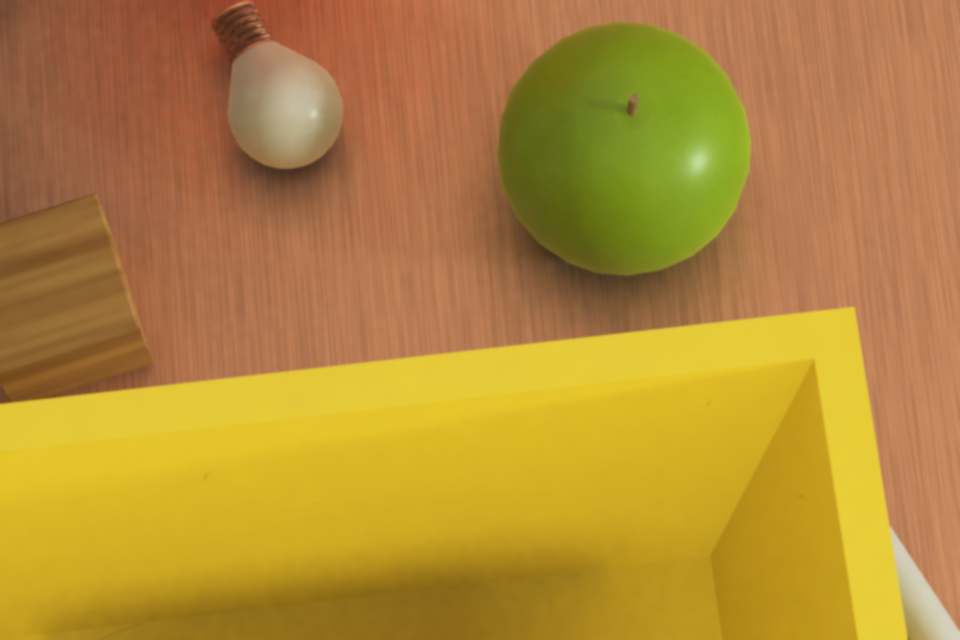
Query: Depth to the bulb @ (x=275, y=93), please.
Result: ~0.777 m
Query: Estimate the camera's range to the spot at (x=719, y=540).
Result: ~0.752 m
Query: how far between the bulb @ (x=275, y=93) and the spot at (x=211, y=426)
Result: ~0.232 m
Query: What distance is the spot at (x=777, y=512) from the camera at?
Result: ~0.640 m
